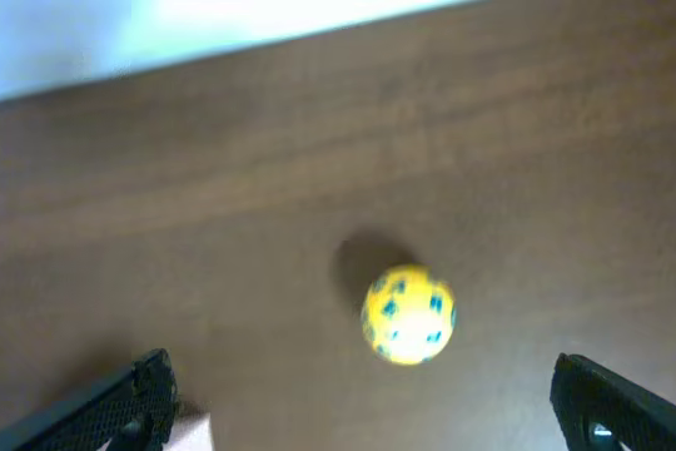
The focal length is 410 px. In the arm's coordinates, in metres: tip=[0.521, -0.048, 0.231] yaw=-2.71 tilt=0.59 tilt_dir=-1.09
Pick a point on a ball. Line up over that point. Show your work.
Ball: pixel (409, 305)
Where the gripper would land: (379, 319)
Error right in the image ≈ 0.021 m
Error up in the image ≈ 0.009 m
Image right, in the arm's axes = (cos(yaw), sin(yaw)) = (cos(-2.71), sin(-2.71)) = (-0.908, -0.418)
Image up, in the arm's axes = (-sin(yaw), cos(yaw)) = (0.418, -0.908)
Move = error right * image right + error up * image up = 0.021 * (-0.908, -0.418) + 0.009 * (0.418, -0.908) = (-0.015, -0.017) m
Goal = tip + move = (0.521, -0.048) + (-0.015, -0.017) = (0.506, -0.065) m
Length of the move = sqrt((-0.015)^2 + (-0.017)^2) = 0.023 m
Lined up already (within 0.02 m)? 0.023 >= 0.02, so no
